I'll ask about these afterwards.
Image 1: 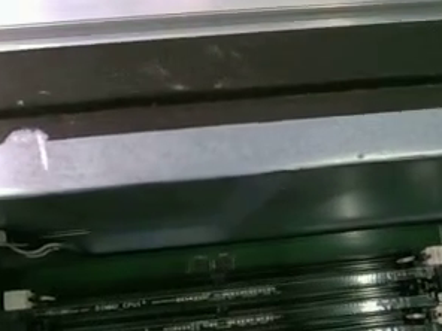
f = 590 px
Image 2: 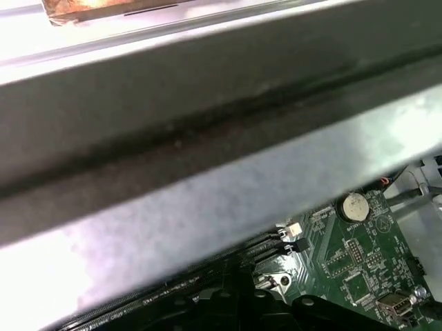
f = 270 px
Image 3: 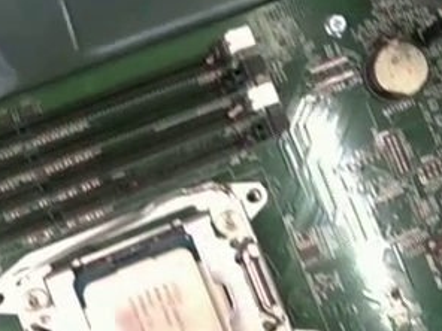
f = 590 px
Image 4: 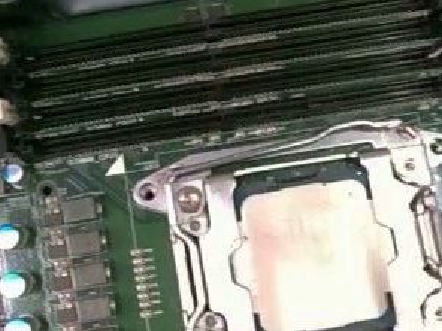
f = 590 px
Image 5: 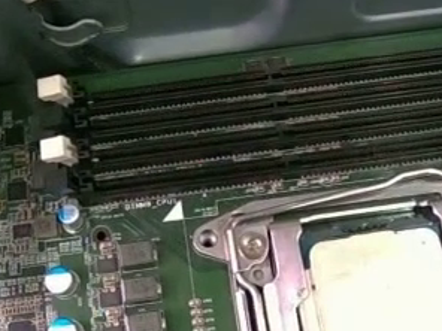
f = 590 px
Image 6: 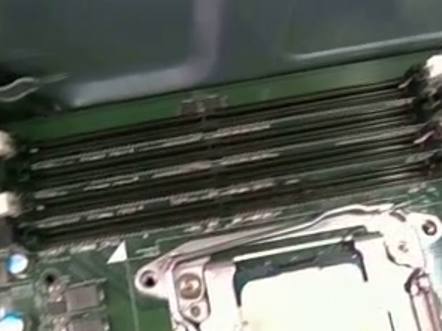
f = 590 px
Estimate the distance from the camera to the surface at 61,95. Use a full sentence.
The surface at 61,95 appears at a camera distance of 0.206 meters.

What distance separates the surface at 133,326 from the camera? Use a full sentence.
Along the camera's viewing axis, the surface at 133,326 is 0.189 meters out.

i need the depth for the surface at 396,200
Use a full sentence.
The distance between the lens and the surface at 396,200 is 0.204 meters.

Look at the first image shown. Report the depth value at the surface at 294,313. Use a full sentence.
By my estimate, the surface at 294,313 is 0.218 meters from the camera.

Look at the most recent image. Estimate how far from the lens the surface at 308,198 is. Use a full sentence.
The estimated depth of the surface at 308,198 from the camera is 0.202 meters.

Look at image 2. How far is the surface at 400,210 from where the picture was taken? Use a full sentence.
The camera is separated from the surface at 400,210 by 0.219 meters.

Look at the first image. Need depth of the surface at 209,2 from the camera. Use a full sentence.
From where the picture was taken, the surface at 209,2 is about 0.268 meters away.

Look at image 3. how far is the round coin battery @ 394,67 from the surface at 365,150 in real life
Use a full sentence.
The estimated distance from the round coin battery @ 394,67 to the surface at 365,150 is 0.031 meters.

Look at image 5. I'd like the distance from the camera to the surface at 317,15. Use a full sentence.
The camera is separated from the surface at 317,15 by 0.196 meters.

